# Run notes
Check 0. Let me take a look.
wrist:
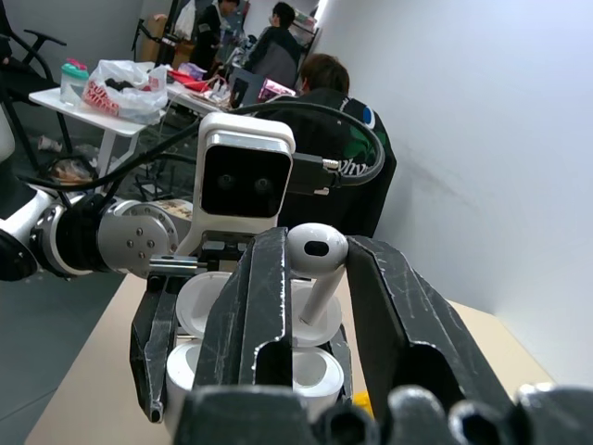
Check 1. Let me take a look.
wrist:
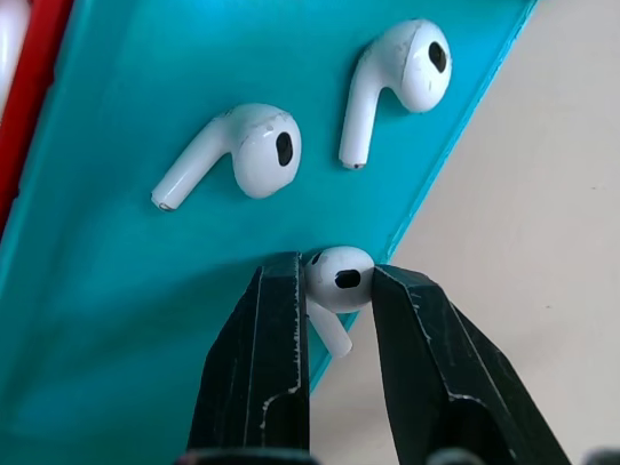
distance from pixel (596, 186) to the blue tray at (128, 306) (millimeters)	127
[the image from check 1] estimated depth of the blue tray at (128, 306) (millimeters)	98
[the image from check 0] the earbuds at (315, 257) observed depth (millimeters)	97
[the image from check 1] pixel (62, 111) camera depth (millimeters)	65
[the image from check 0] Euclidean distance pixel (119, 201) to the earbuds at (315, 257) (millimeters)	246
